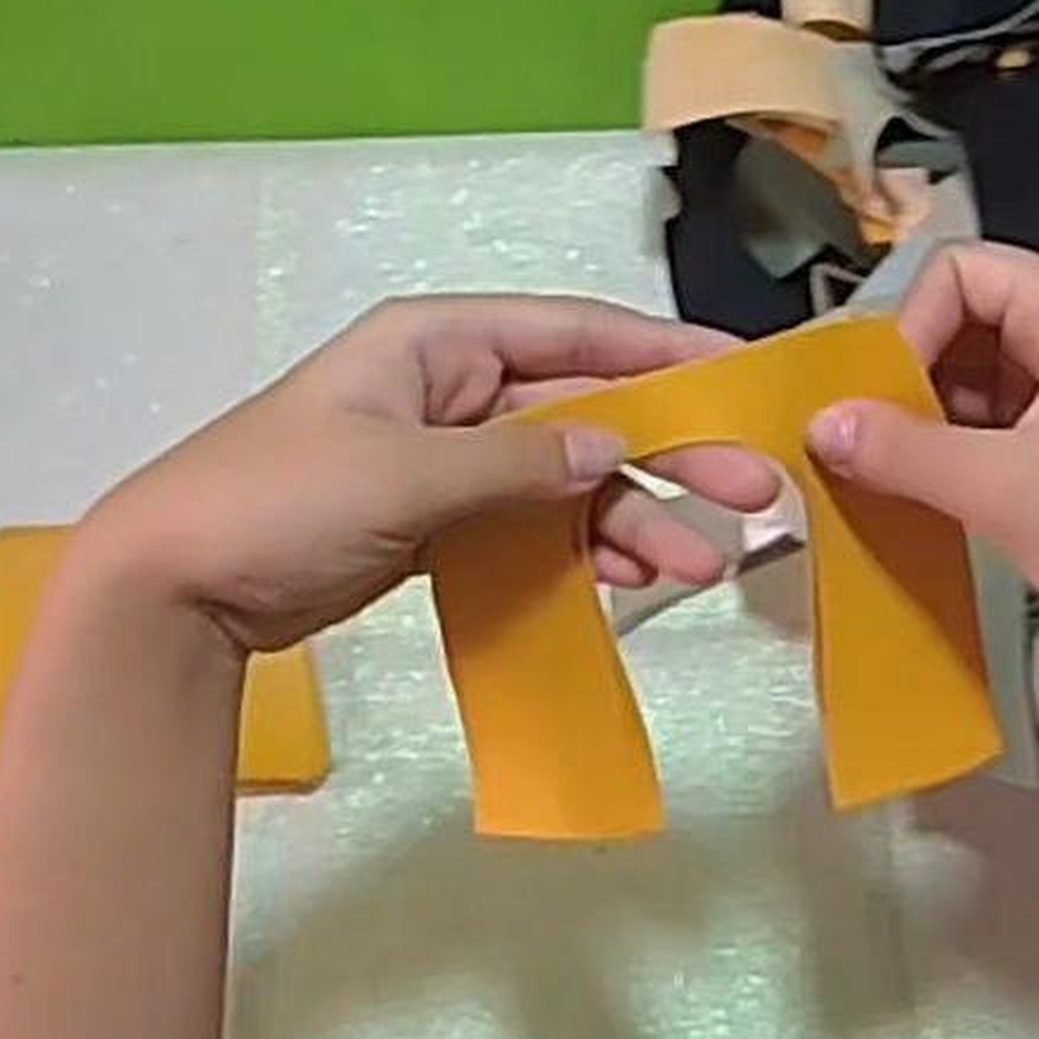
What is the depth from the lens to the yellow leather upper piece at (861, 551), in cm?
40.2
